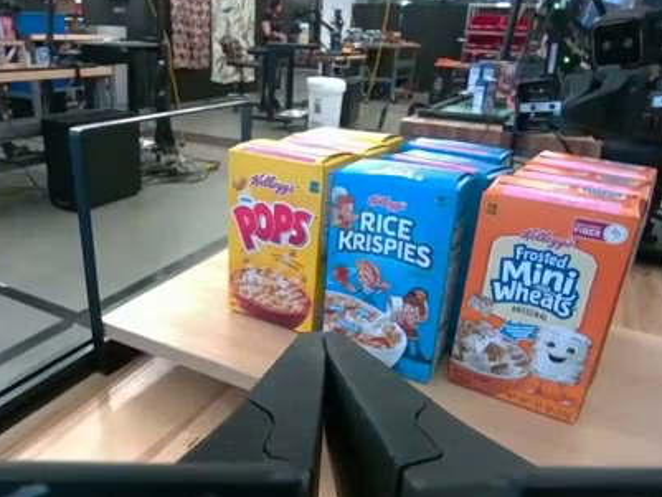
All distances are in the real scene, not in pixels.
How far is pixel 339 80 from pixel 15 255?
397.2 centimetres

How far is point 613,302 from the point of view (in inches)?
10.88

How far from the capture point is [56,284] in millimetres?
2383

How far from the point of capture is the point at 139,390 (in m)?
0.36

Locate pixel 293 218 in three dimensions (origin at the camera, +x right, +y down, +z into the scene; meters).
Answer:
(-0.025, -0.019, 0.343)

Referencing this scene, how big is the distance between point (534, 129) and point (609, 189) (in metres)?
0.33

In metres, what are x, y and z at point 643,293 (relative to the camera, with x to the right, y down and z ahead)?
(0.328, 0.048, 0.594)

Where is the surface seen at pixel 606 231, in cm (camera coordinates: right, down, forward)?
(13.0, -0.8, 26.6)

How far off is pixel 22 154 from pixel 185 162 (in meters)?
1.28

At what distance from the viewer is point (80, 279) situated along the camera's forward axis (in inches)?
96.27

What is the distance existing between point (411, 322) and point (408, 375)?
0.118ft

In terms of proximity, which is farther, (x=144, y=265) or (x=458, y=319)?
(x=144, y=265)

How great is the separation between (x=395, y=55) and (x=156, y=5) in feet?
7.74

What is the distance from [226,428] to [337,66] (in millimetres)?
5968

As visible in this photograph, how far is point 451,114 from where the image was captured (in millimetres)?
1906

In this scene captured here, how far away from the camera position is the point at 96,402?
0.35 metres

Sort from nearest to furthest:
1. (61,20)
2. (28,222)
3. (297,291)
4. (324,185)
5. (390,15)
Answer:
(324,185), (297,291), (28,222), (61,20), (390,15)

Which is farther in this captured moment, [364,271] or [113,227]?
[113,227]

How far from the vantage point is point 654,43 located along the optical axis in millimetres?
530

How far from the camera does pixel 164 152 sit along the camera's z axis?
14.708ft

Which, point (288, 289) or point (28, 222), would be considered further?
point (28, 222)

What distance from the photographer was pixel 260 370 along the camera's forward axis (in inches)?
12.85

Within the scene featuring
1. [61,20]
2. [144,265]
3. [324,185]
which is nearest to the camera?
[324,185]
